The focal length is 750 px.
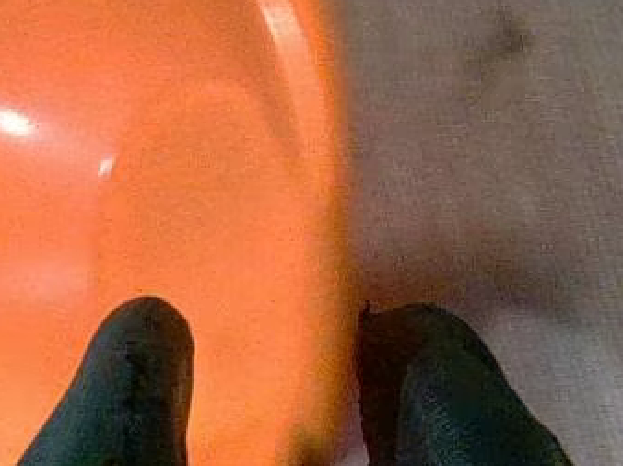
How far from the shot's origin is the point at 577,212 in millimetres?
105

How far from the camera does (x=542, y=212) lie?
107mm

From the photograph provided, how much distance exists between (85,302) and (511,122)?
12.6 cm

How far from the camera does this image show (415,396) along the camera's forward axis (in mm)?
76

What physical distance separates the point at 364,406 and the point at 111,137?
12.1 centimetres

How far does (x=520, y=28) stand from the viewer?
108 millimetres

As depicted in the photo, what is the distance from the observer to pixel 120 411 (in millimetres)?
69

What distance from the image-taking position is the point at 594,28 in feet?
0.338

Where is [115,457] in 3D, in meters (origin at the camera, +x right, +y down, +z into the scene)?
(-0.017, 0.020, 0.063)

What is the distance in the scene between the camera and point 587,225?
10.4cm

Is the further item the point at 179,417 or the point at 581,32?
the point at 581,32

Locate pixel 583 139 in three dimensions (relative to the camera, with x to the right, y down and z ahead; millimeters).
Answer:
(35, -12, 104)

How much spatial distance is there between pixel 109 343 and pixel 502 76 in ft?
0.218

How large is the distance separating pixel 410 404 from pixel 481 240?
4.2cm

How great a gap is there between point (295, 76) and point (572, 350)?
0.056 metres

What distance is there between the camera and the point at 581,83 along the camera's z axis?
104 mm

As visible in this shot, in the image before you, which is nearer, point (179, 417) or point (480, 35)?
point (179, 417)

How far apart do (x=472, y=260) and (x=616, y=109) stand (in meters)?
0.028

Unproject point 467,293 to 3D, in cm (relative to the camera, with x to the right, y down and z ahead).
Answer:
(2.3, 0.9, 11.3)

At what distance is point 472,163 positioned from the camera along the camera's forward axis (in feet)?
0.368
